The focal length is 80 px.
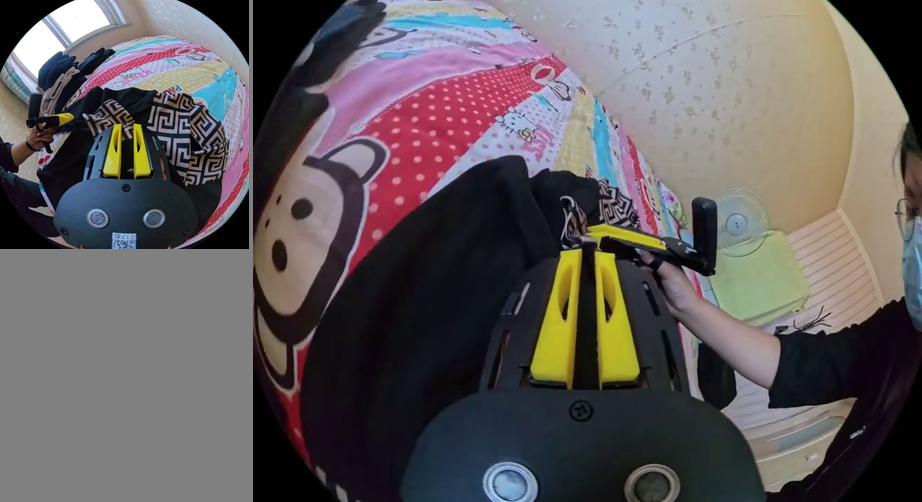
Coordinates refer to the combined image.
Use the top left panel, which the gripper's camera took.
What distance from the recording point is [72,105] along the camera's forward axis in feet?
0.86

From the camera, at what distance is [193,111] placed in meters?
0.11

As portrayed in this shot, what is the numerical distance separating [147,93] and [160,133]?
0.09 metres

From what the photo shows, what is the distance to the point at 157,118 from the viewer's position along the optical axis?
0.418 ft

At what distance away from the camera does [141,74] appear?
20.6cm

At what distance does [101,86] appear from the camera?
253 millimetres

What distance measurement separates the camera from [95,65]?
368mm

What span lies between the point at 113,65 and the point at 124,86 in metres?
0.20

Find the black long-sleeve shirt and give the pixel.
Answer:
(76, 158)

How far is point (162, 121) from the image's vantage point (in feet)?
0.41

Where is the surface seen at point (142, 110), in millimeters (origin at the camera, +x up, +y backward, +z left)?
(27, -138, -34)

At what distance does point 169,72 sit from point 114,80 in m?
0.17

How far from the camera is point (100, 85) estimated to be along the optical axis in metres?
0.26

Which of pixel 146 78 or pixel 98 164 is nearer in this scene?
pixel 98 164

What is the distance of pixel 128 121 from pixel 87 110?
4.93 inches

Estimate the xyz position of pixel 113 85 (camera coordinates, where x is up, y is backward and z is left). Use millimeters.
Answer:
(124, -226, 34)

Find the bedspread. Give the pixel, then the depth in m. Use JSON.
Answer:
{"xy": [170, 67], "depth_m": 0.187}

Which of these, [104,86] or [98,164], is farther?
[104,86]

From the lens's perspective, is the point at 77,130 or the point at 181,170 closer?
the point at 181,170
